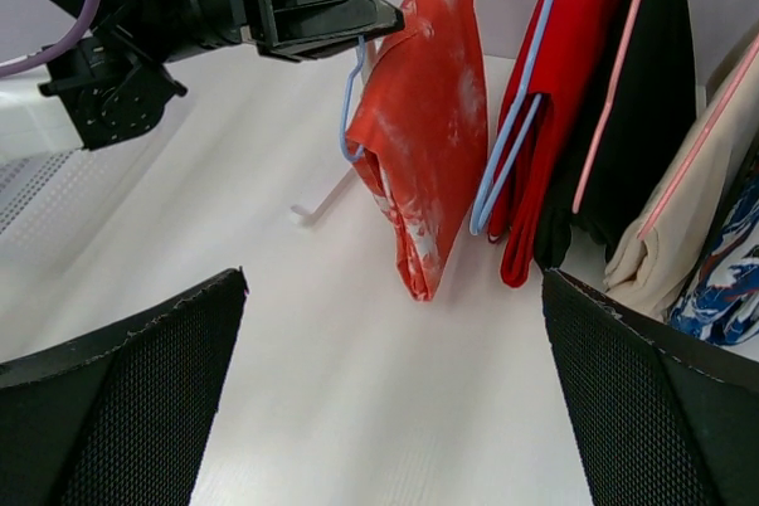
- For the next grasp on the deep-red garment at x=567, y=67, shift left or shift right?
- right
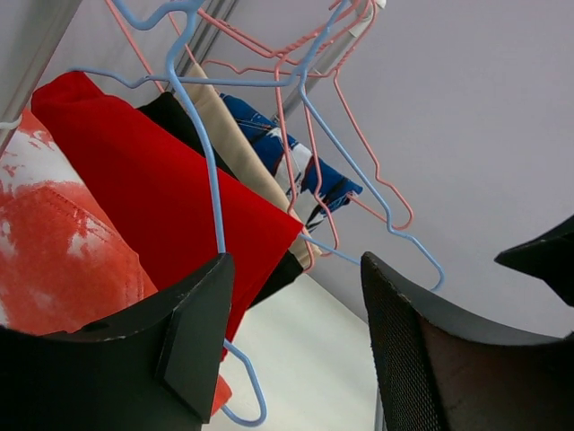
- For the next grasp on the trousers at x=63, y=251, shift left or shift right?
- left
